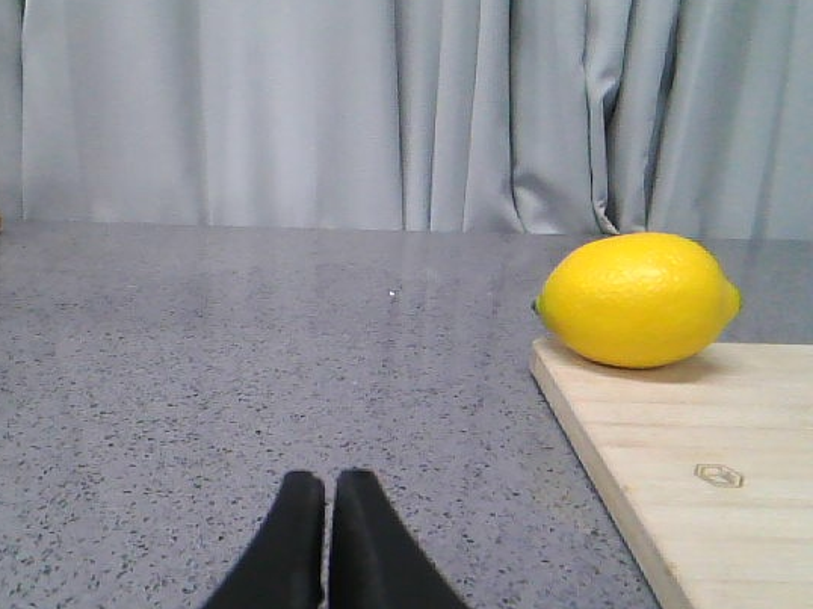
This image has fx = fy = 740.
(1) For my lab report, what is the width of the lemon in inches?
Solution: approx. 3.0 in
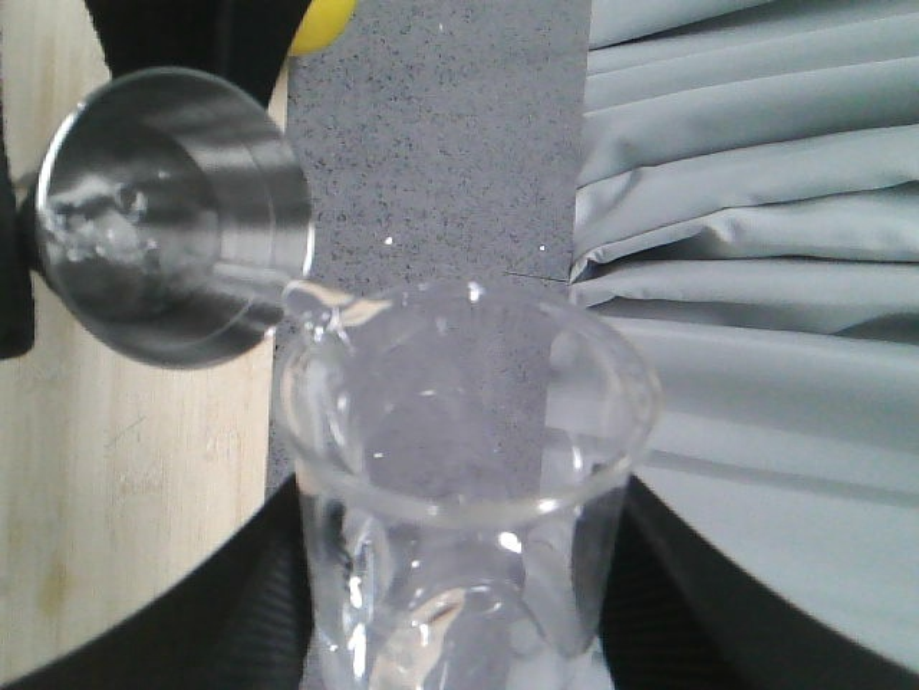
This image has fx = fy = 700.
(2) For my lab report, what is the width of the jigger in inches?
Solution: approx. 1.7 in
